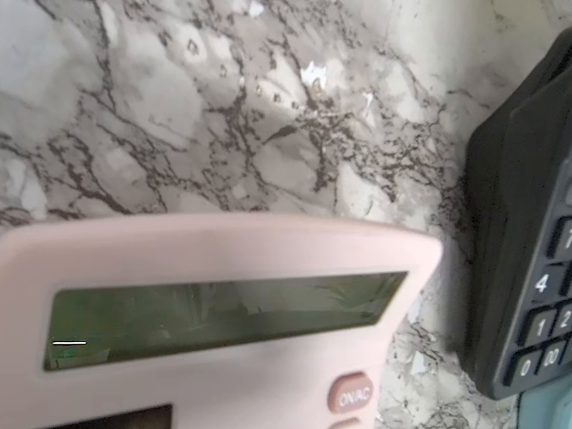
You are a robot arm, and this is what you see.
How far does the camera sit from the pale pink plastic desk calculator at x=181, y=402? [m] Approximately 0.090 metres.
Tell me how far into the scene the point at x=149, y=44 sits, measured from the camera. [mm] The depth is 125 millimetres.
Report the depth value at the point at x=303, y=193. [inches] Around 6.5 inches.
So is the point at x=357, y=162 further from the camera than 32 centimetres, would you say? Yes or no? No.
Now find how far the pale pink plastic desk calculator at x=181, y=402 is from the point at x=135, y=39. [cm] About 8.9 centimetres apart.
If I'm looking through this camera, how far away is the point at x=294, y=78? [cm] Around 16.3 centimetres.
